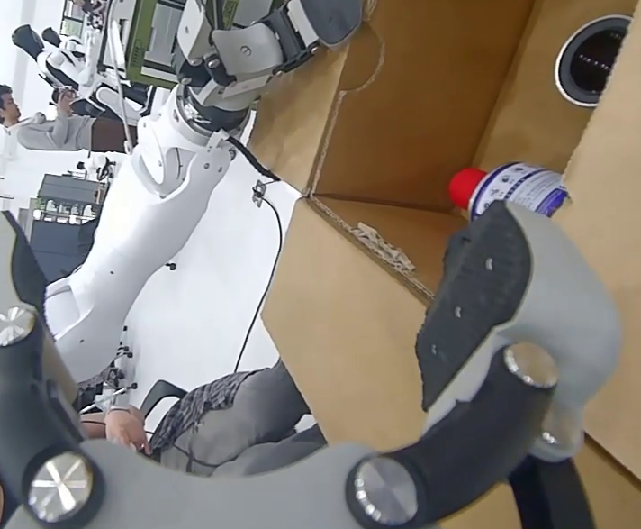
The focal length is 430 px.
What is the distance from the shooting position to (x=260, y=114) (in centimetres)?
39.9

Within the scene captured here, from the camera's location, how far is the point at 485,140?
38.2 centimetres

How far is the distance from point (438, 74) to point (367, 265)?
17.0 centimetres

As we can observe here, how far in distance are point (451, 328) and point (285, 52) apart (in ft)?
0.912

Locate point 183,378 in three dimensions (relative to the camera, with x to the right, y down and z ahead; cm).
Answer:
(-95.3, 78.6, 295.5)

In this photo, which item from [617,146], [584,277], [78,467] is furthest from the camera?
[617,146]

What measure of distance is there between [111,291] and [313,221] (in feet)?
0.974

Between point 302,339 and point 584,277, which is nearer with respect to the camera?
point 584,277

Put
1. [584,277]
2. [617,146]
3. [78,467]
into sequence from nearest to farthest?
1. [78,467]
2. [584,277]
3. [617,146]

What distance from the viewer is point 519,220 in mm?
87

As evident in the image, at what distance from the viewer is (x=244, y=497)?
0.206 feet

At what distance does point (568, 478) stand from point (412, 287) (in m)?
0.166

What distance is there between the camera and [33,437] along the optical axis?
64 mm

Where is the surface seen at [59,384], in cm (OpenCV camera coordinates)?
(-5.0, 2.4, 7.9)

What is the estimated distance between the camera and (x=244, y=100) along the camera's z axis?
13.28 inches

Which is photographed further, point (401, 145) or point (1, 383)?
point (401, 145)

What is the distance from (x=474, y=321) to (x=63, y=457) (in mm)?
73

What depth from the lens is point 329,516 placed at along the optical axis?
2.48 inches

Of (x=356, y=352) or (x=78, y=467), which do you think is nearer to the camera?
(x=78, y=467)

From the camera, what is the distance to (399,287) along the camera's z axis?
9.91 inches

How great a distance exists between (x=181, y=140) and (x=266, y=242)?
180.5cm

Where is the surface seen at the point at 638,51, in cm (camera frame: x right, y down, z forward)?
(11.1, -7.2, 15.1)

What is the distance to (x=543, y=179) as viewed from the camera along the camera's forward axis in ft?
0.973
